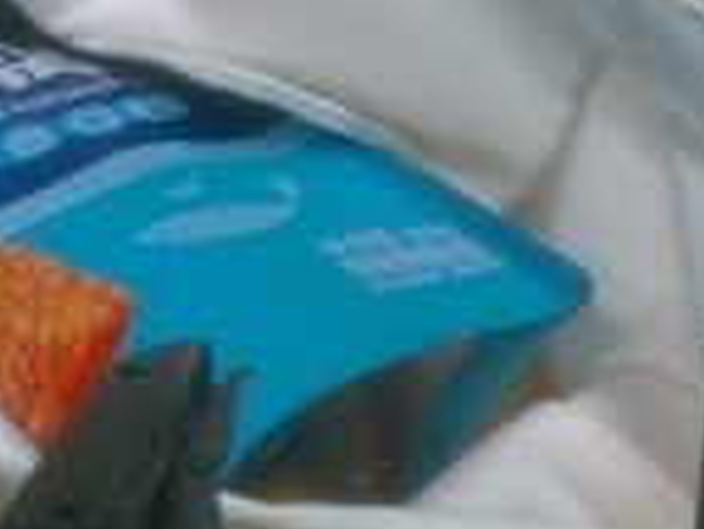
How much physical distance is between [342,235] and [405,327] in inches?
1.20

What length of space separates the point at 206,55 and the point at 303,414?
128 mm

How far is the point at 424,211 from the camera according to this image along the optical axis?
8.50 inches

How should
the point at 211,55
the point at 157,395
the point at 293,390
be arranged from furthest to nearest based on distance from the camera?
the point at 211,55 > the point at 293,390 > the point at 157,395

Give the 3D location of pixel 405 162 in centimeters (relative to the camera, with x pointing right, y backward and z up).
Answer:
(1.2, -23.5, 2.2)

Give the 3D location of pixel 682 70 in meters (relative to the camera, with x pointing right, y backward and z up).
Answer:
(0.057, -0.183, 0.033)

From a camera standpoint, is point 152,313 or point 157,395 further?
point 152,313

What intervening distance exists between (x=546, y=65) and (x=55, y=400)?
13.7cm

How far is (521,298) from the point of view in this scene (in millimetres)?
194

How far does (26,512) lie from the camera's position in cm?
7.0

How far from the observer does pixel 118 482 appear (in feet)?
0.240

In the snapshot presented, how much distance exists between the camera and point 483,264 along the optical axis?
20.2 cm

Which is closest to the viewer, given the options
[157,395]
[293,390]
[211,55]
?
[157,395]

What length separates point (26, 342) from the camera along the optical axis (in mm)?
173

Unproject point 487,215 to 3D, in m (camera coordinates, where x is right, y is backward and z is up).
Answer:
(0.028, -0.217, 0.010)

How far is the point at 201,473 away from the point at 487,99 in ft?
0.579

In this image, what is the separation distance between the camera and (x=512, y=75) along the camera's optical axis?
248 millimetres

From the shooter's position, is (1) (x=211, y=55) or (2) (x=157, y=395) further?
(1) (x=211, y=55)

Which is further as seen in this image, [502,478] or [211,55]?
[211,55]

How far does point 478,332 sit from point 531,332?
1.3cm

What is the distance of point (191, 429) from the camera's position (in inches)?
3.51

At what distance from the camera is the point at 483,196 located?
0.249m

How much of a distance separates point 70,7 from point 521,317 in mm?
152
